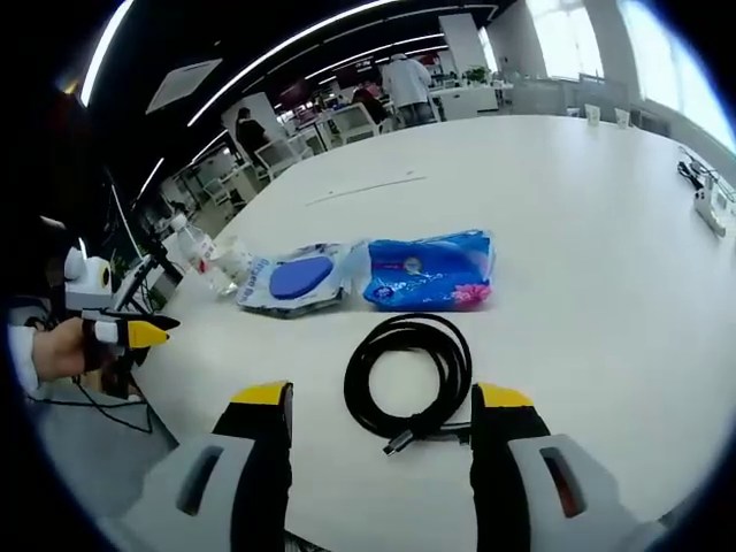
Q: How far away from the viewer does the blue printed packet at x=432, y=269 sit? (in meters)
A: about 0.253 meters
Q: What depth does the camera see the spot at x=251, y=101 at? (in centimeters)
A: about 379.2 centimeters
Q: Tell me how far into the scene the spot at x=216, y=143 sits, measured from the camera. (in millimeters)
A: about 4037 millimeters
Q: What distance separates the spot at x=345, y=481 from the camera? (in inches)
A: about 5.5 inches
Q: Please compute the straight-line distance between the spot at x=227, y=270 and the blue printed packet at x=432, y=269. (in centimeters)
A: about 32.5 centimeters
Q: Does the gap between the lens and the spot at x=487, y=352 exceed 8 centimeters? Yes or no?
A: yes
